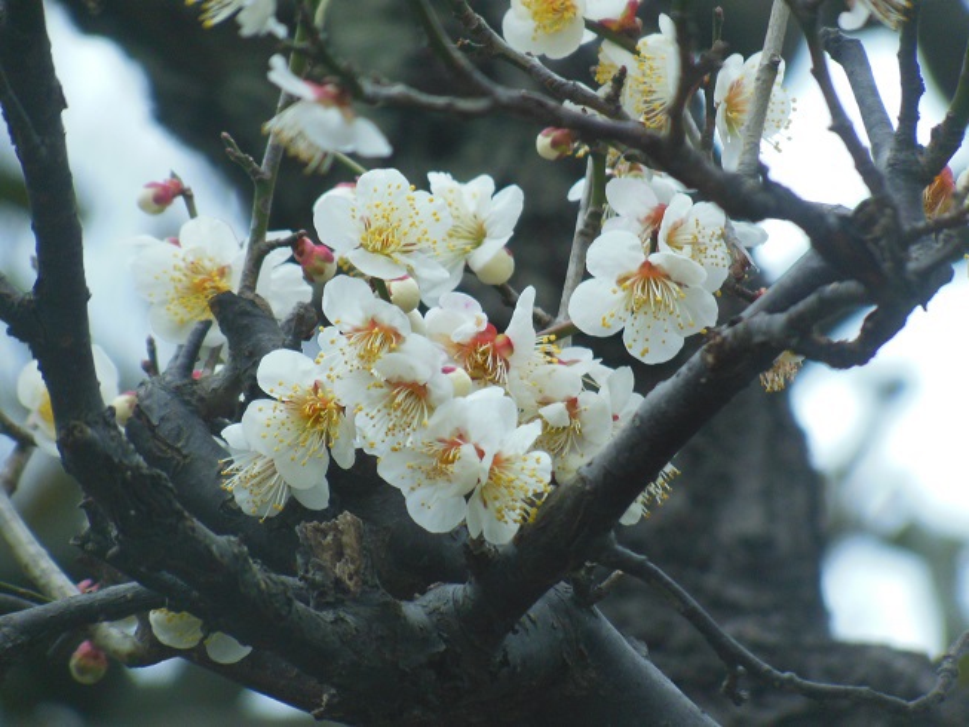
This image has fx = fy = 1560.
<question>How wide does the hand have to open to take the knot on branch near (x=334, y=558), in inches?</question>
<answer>0.5 inches</answer>
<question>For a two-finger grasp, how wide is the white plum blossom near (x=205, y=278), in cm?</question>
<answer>2.6 centimetres</answer>
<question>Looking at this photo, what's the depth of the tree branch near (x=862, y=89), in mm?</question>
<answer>288 millimetres</answer>
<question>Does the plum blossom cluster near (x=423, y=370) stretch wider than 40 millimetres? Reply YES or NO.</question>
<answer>YES</answer>
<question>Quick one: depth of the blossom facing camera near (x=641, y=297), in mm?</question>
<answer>277 millimetres</answer>
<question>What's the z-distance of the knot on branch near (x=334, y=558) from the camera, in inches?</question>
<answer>10.4 inches</answer>
